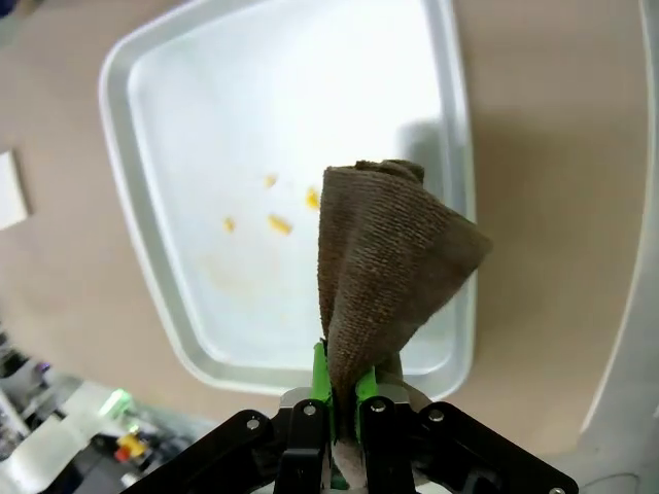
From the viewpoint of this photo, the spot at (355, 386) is 11 cm away.
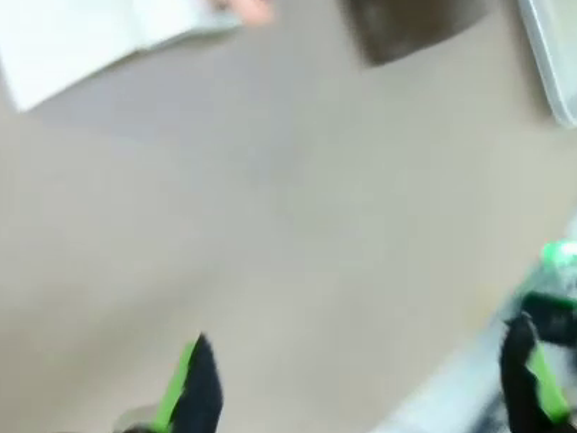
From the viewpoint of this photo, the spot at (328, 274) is 36 cm away.
